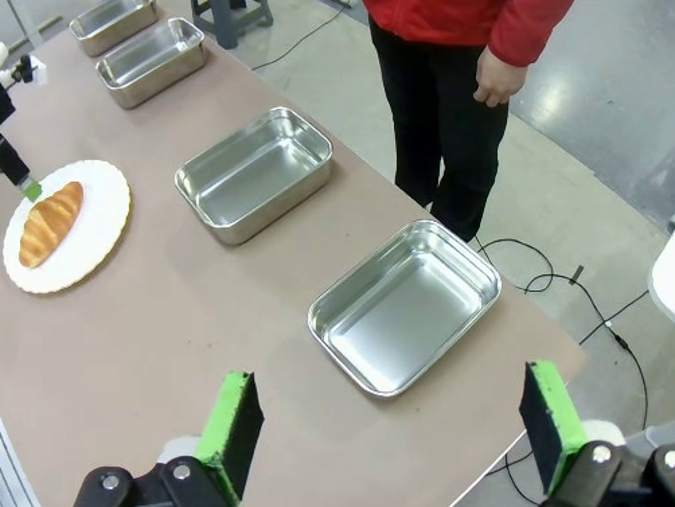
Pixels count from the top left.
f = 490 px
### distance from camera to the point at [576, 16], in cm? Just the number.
227.6

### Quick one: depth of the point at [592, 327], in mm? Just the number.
1406

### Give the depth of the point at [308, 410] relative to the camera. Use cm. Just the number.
49.0

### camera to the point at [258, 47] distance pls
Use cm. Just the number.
227.9

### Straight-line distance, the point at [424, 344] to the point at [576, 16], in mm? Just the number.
2583

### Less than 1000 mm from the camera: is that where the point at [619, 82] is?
no

